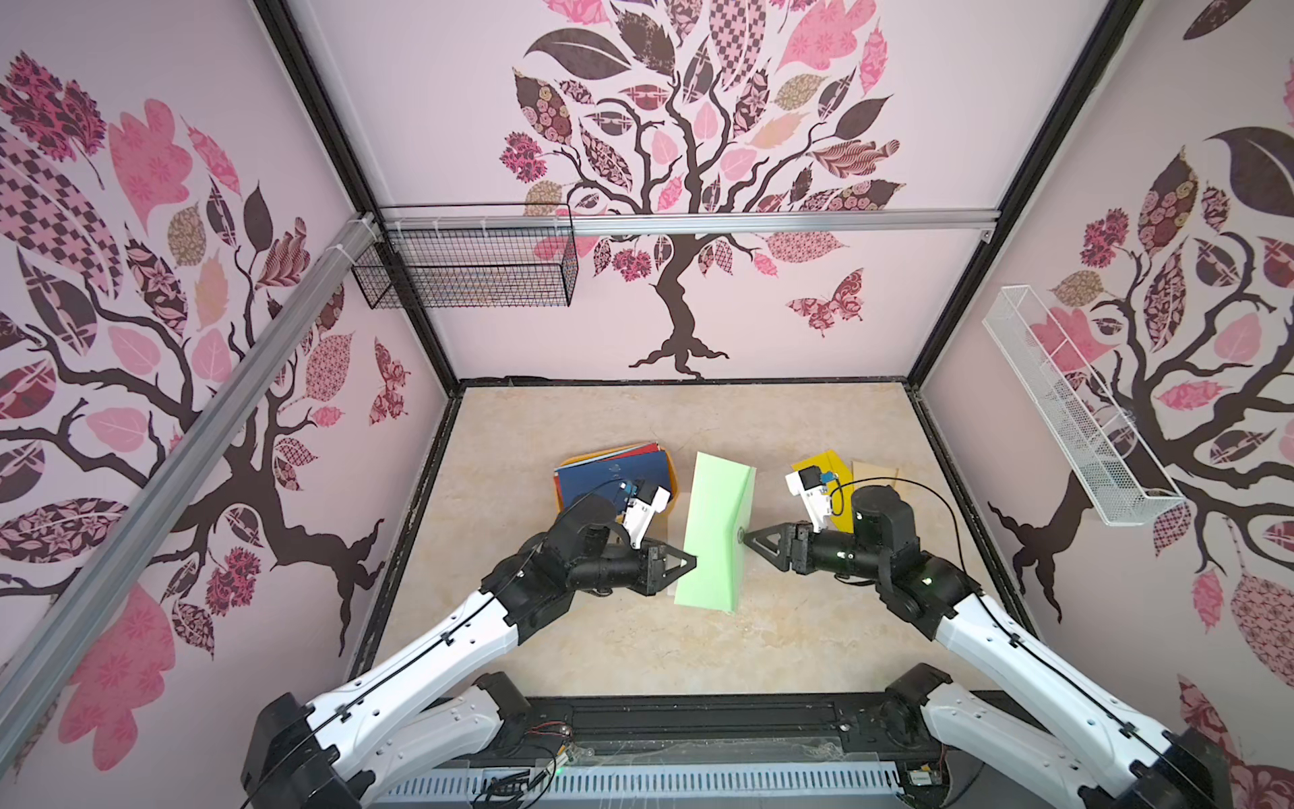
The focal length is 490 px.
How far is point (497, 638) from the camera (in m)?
0.495
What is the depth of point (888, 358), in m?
1.245
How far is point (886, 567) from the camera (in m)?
0.587
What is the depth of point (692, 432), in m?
1.139
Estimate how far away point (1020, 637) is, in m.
0.496
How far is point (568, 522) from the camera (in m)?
0.542
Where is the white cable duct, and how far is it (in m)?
(788, 780), 0.715 m
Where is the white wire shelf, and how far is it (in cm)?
(1057, 387), 84.0 cm
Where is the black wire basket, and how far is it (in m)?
(392, 273), 1.000 m
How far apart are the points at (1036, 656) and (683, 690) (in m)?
0.502
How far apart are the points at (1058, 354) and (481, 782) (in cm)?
115.2
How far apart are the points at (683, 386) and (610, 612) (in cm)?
58.9
